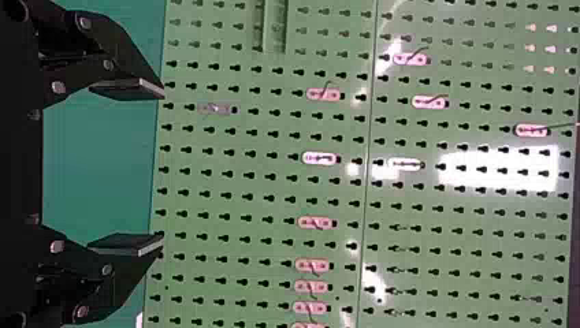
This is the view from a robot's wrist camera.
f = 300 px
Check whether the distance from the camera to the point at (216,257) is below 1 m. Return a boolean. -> true
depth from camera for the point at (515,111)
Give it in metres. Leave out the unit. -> 0.723
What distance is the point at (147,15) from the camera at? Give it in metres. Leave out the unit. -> 0.715
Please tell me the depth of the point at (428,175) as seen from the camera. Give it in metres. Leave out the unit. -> 0.720
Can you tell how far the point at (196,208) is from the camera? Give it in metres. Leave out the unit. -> 0.713
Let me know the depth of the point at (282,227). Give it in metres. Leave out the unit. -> 0.715
